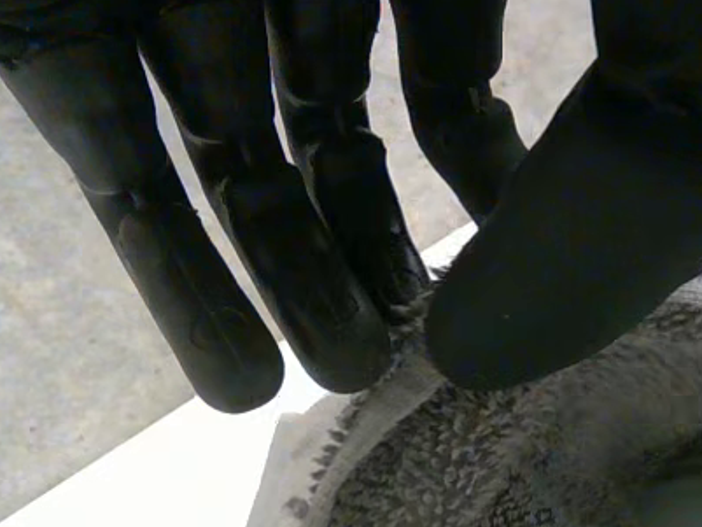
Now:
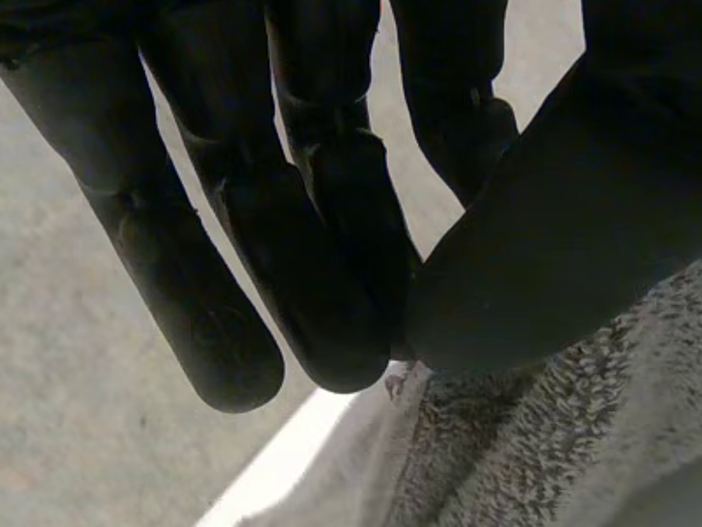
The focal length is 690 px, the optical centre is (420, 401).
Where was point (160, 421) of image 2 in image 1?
out of view
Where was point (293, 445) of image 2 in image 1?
[102, 482]
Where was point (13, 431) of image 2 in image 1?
out of view
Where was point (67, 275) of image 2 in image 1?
out of view
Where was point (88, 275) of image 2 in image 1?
out of view
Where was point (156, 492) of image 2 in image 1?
out of view
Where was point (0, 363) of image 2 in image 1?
out of view
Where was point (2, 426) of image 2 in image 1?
out of view
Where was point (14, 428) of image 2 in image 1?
out of view
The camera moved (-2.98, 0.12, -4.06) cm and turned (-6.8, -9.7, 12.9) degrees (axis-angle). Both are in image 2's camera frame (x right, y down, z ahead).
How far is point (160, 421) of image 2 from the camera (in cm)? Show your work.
Match in image 1: out of view, so can't triangulate
Estimated depth ≈ 62.8 cm
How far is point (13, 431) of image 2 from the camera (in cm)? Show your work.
Match in image 1: out of view, so can't triangulate
Estimated depth ≈ 58.0 cm
